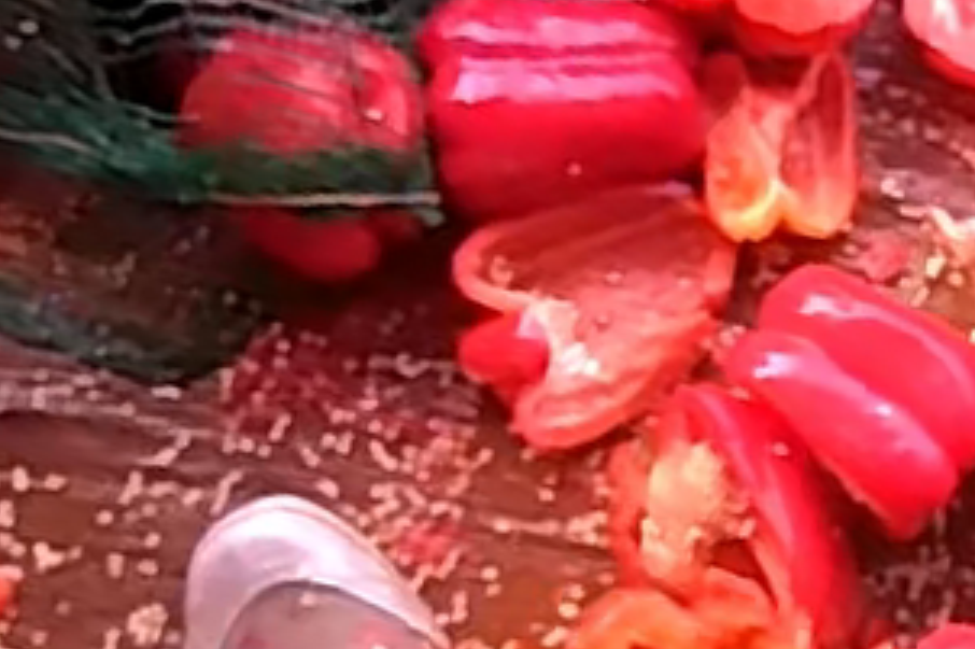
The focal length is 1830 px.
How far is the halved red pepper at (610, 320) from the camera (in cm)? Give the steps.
Endpoints: (451, 277), (734, 277)
Real span ≈ 10.5 cm
Apparent span = 734 - 451 = 283 px
Distance = focal length * real span / apparent span = 1830 * 10.5 / 283 = 67.9 cm
